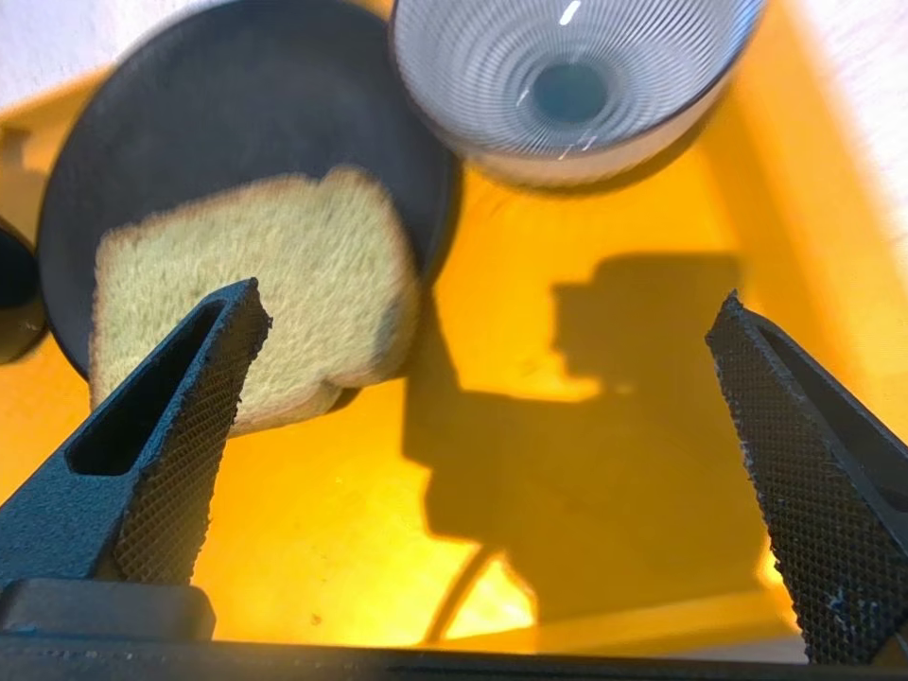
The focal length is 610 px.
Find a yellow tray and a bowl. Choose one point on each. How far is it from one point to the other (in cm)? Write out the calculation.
Yellow tray: pixel (508, 509), depth ~ 21.5 cm
Bowl: pixel (559, 86), depth ~ 24.0 cm
Gap across the image ~ 16.1 cm
Depth gap = 24.0 - 21.5 = 2.5 cm
Straight-line distance = sqrt(gap across the image**2 + depth gap**2) = sqrt(16.1**2 + 2.5**2) = 16.3 cm
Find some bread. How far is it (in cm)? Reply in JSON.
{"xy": [298, 233], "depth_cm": 22.8}
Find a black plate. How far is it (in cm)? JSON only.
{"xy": [256, 96], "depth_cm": 27.3}
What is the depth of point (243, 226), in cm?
23.6
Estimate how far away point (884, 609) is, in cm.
6.9
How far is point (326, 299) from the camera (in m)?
0.215
